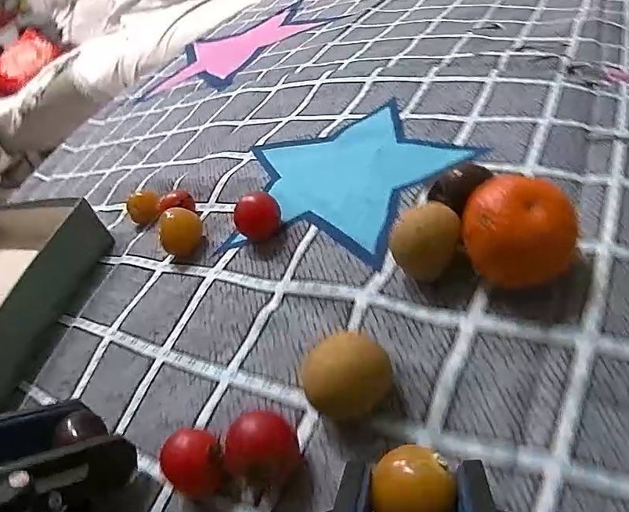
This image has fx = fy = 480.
Is the surface at (226,93) less than 0.67 m from the camera?
Answer:
Yes
More than 1 m between the camera and the surface at (76,122)?
Answer:
Yes
Estimate depth: the surface at (121,395). No need to be exact.
Answer:
0.19 m
Estimate how far from the lens the surface at (549,51) is. No need to be exact.
Answer:
0.28 m
How far is the surface at (149,29) from where the picture was taken? No need to be exact.
Answer:
1.41 m
In terms of distance to the camera, which is greater: the surface at (347,0) or the surface at (363,455)?
Answer:
The surface at (347,0)
Length of the straight line joining the surface at (149,29) and the surface at (76,122)? No need to be exact.
Answer:
0.62 m
Distance between the surface at (121,395) and the surface at (549,51) please
No need to be exact.
Answer:
0.32 m
